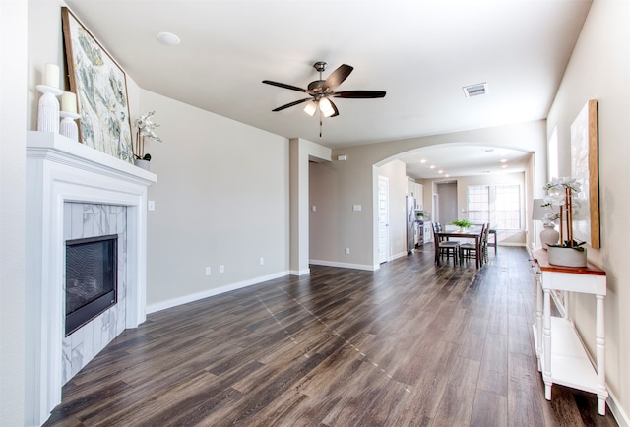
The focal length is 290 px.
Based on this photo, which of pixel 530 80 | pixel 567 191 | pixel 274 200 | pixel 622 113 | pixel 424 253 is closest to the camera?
pixel 622 113

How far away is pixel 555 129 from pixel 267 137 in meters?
4.31

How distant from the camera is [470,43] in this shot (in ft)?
8.57

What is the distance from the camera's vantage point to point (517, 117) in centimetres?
457

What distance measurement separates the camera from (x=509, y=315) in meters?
3.48

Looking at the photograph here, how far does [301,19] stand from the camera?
7.48 feet

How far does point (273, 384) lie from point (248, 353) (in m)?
0.54

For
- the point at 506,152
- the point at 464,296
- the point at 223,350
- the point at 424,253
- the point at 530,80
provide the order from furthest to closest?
1. the point at 424,253
2. the point at 506,152
3. the point at 464,296
4. the point at 530,80
5. the point at 223,350

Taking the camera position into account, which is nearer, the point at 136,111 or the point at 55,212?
the point at 55,212

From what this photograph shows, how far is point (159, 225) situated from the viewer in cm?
368

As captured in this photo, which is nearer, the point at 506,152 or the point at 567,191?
the point at 567,191

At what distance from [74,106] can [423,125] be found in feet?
15.3

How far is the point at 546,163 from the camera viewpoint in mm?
4570

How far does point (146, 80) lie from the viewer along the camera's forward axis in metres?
3.31

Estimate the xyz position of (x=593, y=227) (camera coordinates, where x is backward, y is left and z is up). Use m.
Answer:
(-2.08, -1.99, -0.10)

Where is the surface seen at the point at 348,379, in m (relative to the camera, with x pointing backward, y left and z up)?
(-2.14, -0.25, -1.22)

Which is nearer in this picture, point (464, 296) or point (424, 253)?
point (464, 296)

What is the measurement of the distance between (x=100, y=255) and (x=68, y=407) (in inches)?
50.0

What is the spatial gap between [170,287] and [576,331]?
14.5 feet

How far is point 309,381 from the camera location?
6.97 feet

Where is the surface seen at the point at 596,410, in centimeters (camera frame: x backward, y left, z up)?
(-177, -171, -120)

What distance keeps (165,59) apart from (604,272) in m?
3.93

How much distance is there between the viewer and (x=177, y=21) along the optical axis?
2.33 meters
